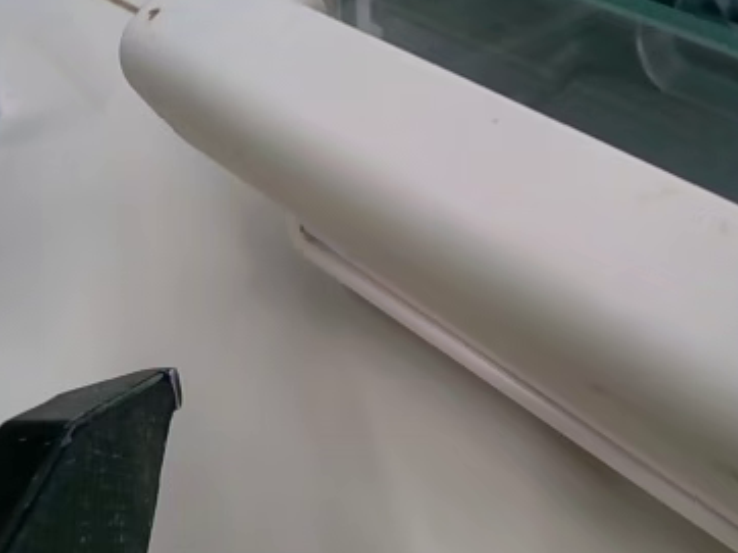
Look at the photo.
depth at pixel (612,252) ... 8.1 cm
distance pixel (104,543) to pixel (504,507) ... 15.3 cm
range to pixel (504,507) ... 21.2 cm
